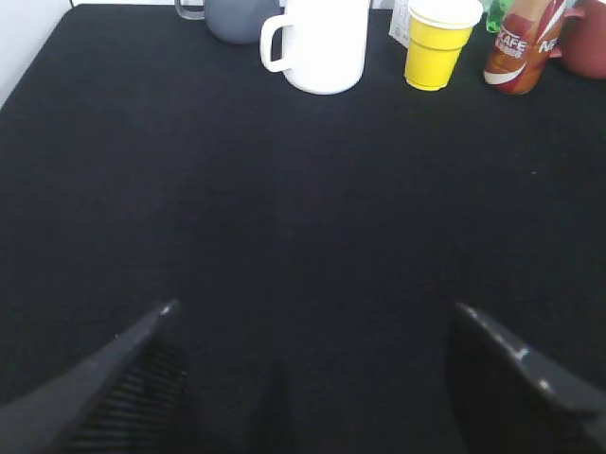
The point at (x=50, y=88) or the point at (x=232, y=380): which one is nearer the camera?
the point at (x=232, y=380)
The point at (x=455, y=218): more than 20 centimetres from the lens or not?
yes
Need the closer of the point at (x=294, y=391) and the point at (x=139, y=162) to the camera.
the point at (x=294, y=391)
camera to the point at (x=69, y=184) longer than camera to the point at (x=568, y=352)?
yes
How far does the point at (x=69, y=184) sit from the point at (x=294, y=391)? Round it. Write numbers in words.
twenty-five centimetres
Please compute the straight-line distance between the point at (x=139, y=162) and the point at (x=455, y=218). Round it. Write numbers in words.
twenty-seven centimetres
